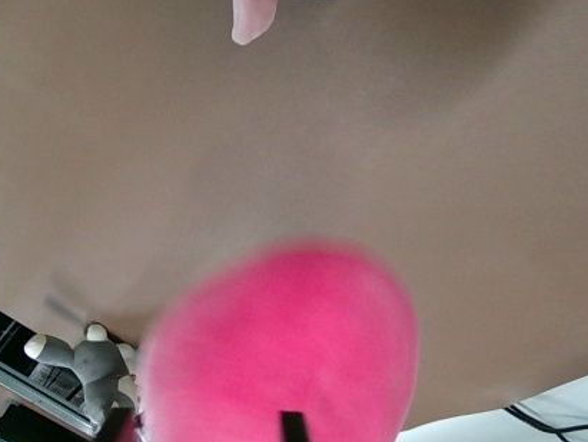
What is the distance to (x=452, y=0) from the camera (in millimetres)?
450

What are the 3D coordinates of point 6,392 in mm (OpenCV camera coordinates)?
(-913, 545, 1647)

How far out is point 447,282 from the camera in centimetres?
65.7

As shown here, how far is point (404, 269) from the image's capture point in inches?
26.10

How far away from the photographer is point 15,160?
0.756 metres

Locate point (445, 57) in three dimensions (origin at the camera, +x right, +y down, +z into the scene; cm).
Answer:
(12.4, -13.5, 48.2)

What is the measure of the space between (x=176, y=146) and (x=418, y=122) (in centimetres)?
27.3

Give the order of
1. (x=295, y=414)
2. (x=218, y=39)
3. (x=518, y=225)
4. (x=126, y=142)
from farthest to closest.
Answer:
(x=126, y=142) → (x=518, y=225) → (x=218, y=39) → (x=295, y=414)

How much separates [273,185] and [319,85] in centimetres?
14.2

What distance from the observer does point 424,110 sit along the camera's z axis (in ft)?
1.709

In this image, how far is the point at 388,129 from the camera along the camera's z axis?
544mm

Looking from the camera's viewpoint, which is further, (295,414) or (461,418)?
(461,418)

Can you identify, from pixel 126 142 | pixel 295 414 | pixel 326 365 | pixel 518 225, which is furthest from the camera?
pixel 126 142

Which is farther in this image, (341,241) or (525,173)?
(341,241)

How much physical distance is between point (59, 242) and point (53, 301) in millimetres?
213

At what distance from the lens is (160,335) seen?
16.9 centimetres

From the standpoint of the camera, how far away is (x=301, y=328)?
17.5cm

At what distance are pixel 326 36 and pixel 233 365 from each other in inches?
15.63

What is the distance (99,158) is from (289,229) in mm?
260

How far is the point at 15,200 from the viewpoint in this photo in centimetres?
82.6

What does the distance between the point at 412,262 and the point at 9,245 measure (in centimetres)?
69.5

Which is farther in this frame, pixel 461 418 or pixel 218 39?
pixel 461 418

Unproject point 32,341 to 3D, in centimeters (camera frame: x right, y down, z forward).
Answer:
(-50.1, 23.0, 100.5)
